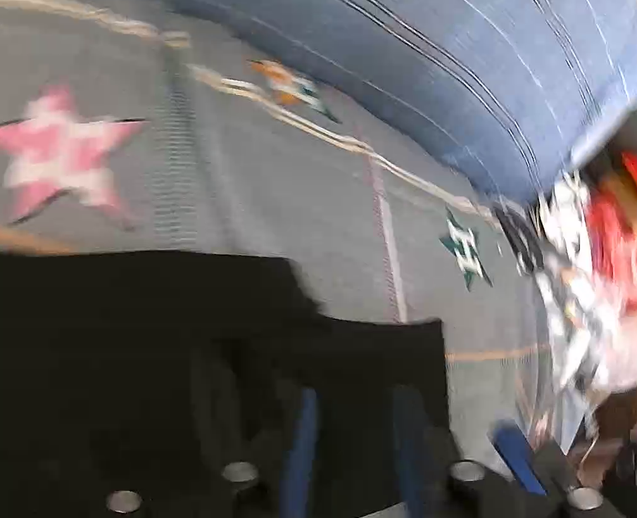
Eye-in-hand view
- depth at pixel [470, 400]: 34.7 cm
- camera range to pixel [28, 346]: 13.6 cm
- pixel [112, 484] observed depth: 13.6 cm
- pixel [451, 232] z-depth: 43.2 cm
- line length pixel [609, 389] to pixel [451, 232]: 57.2 cm
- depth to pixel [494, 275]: 47.5 cm
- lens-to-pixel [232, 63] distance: 30.8 cm
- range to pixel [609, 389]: 61.6 cm
